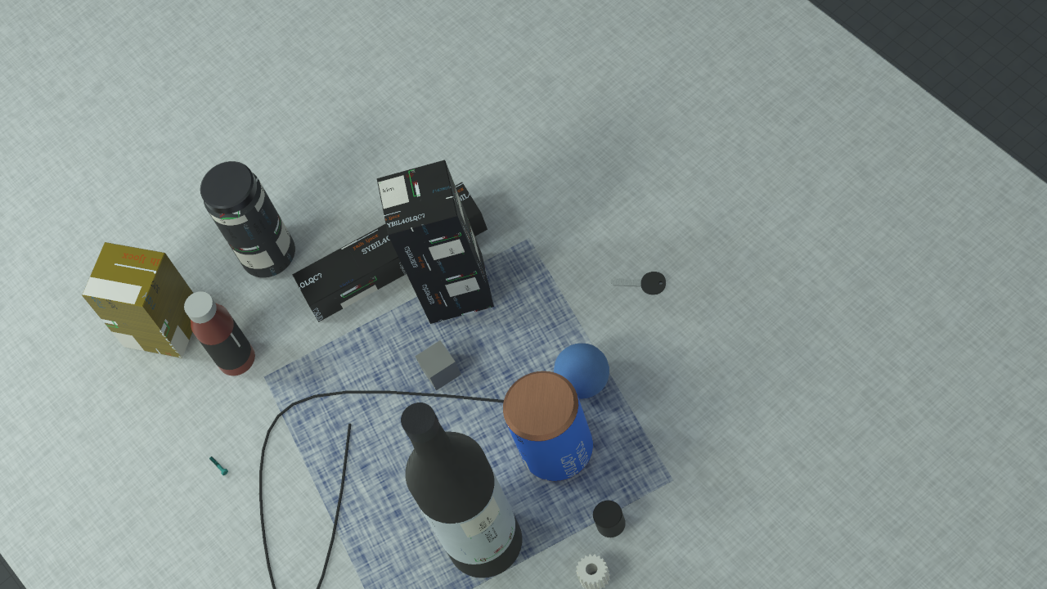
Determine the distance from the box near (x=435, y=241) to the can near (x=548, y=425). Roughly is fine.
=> 0.2 meters
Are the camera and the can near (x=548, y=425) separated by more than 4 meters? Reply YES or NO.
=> NO
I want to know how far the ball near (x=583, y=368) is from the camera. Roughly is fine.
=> 1.8 meters
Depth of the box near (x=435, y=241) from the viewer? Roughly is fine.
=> 1.8 meters
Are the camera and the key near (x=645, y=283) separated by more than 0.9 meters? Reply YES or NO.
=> YES
